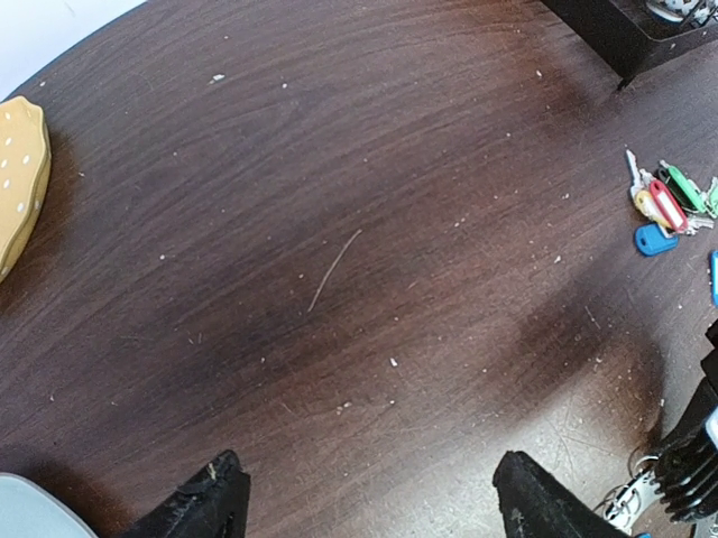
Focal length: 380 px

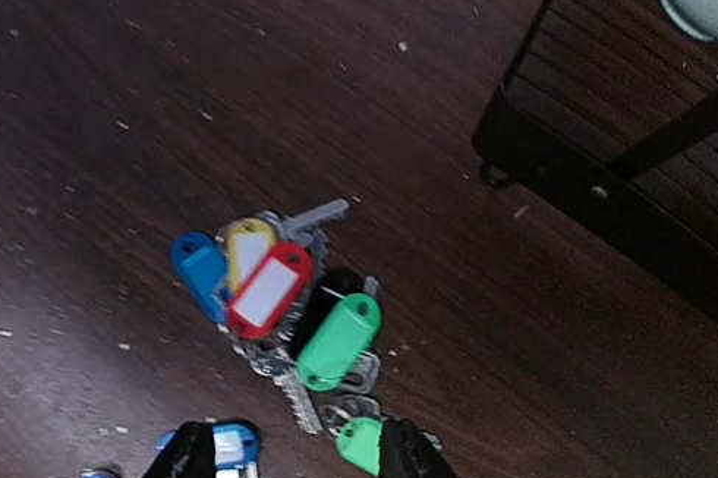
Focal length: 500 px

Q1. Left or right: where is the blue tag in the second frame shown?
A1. left

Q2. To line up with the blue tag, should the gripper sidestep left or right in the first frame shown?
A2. right

